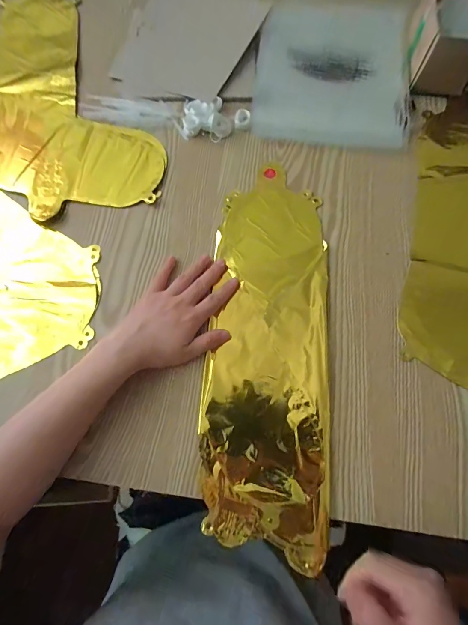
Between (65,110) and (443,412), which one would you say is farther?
(65,110)

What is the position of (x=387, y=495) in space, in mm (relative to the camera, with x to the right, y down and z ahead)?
(153, 182, 297)

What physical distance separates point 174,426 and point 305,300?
202 millimetres

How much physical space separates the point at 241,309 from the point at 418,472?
0.247m

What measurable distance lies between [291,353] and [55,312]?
0.277m

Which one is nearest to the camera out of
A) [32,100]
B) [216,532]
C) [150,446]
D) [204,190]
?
[216,532]

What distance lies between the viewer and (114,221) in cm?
38.9

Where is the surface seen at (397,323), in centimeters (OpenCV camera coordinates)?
(18.7, 1.2, 34.4)

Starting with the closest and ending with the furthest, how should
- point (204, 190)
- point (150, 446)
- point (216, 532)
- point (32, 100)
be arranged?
point (216, 532) < point (150, 446) < point (204, 190) < point (32, 100)

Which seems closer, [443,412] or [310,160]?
[443,412]

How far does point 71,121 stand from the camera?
43.0cm

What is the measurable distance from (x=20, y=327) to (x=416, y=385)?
0.451 metres

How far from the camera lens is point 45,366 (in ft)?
1.124

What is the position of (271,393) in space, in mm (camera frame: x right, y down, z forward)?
(41, 87, 326)

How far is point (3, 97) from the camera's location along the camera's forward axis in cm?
44.8

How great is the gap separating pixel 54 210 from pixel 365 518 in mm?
501

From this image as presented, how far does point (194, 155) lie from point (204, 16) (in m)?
0.297

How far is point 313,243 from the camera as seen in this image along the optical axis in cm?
37.1

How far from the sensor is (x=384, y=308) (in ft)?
1.141

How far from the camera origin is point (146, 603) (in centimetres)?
26.7

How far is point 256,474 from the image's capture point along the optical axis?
0.994ft

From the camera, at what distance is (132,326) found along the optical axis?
310 mm

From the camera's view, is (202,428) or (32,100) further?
(32,100)
